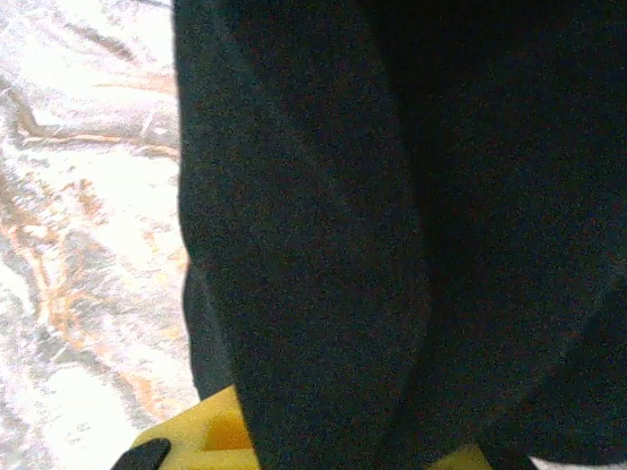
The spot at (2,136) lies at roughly 12.9 inches from the camera.
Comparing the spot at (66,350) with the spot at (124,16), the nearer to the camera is the spot at (66,350).
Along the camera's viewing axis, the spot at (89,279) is 12.4 inches out.
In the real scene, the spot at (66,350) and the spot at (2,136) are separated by 6.6 inches, point to point.
